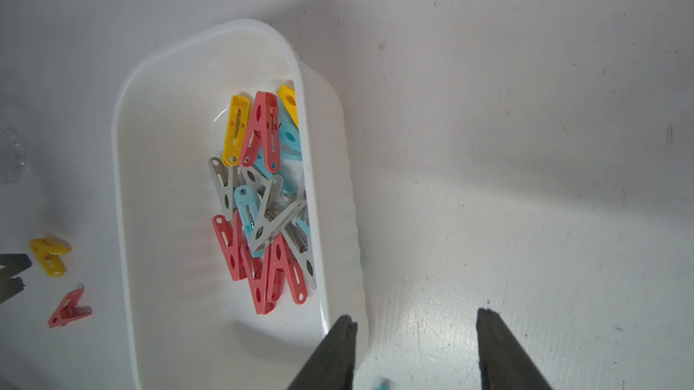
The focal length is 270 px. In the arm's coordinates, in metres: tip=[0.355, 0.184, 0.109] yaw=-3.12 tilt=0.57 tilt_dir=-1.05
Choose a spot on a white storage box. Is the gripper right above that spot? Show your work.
White storage box: pixel (172, 167)
Where the gripper would land: (434, 248)
Offset right in the picture ≈ -0.206 m
Offset up in the picture ≈ 0.050 m
Picture right, in the arm's axes = (cos(yaw), sin(yaw)) = (cos(-3.12), sin(-3.12)) = (-1.000, -0.022)
Picture up, in the arm's axes = (-sin(yaw), cos(yaw)) = (0.022, -1.000)
Move = offset right × picture right + offset up × picture up = -0.206 × (-1.000, -0.022) + 0.050 × (0.022, -1.000) = (0.207, -0.045) m
Target = tip + move = (0.355, 0.184) + (0.207, -0.045) = (0.562, 0.139) m
Distance to move = √(0.207² + (-0.045)²) = 0.212 m
Lined up (within 0.02 m)? 0.212 ≥ 0.02, so no
